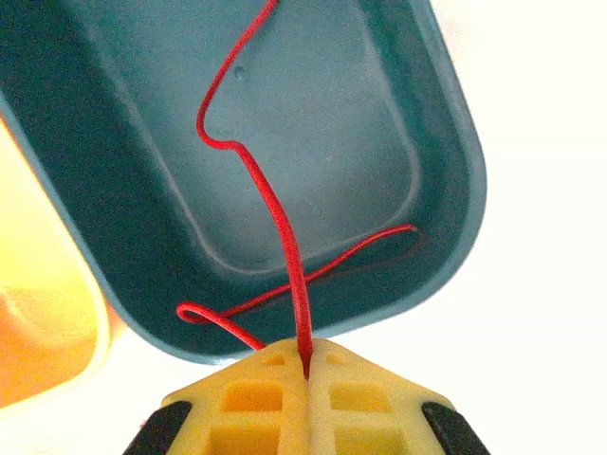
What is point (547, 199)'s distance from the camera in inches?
6.95

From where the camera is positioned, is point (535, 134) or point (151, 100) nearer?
point (535, 134)

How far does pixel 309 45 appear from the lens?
0.18 meters

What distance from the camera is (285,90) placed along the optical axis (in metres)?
0.19

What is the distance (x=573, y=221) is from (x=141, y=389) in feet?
0.94

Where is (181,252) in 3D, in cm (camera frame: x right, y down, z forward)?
(-6.8, 1.4, 21.2)

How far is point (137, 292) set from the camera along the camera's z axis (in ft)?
0.58

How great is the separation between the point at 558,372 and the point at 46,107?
11.29 inches

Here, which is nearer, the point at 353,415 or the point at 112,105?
the point at 353,415

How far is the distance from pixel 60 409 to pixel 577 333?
35.8 centimetres

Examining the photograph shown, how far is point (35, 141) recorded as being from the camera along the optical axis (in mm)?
158

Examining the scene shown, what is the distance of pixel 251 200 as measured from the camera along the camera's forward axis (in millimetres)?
207

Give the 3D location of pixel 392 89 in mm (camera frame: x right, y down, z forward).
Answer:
(42, -65, 174)

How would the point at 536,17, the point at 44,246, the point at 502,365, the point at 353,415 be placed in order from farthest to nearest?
the point at 44,246, the point at 502,365, the point at 536,17, the point at 353,415

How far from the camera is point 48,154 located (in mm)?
162

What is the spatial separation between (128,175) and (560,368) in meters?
0.25

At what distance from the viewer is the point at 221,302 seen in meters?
0.20

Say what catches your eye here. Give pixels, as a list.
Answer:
- red cable (275,213)
